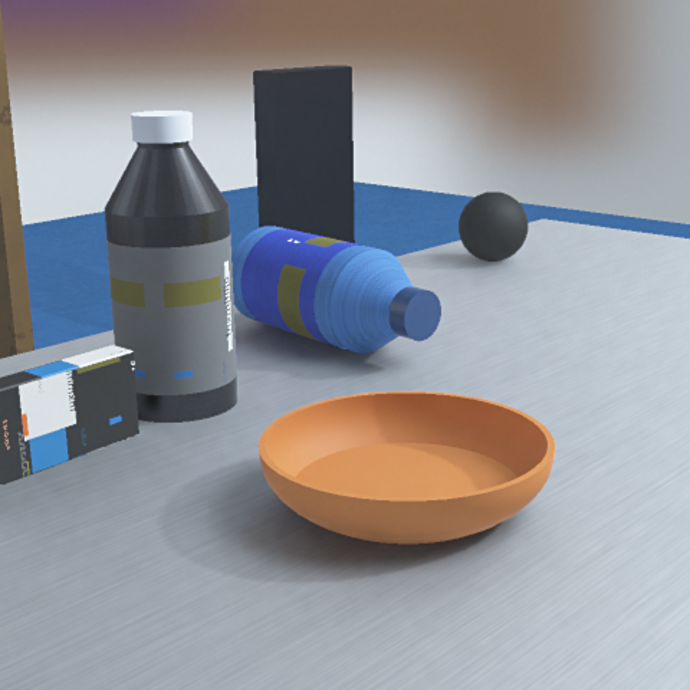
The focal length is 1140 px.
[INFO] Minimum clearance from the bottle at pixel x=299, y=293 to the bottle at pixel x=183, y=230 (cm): 7.1cm
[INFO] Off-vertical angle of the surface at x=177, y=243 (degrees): 1°
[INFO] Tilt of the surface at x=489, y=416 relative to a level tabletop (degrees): 80°
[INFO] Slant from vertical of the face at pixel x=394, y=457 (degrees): 90°
